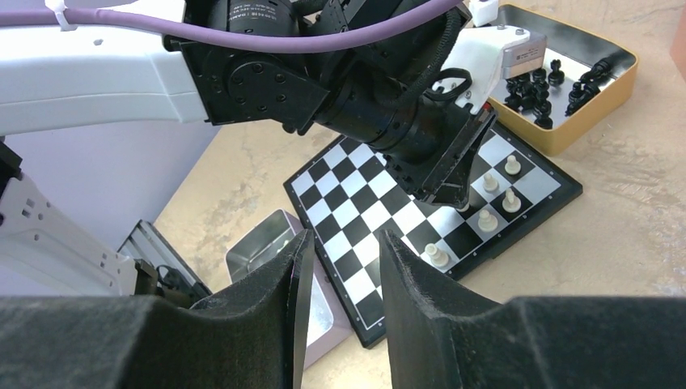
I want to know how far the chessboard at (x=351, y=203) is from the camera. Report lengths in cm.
47.3

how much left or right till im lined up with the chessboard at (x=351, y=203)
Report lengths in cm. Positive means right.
0.4

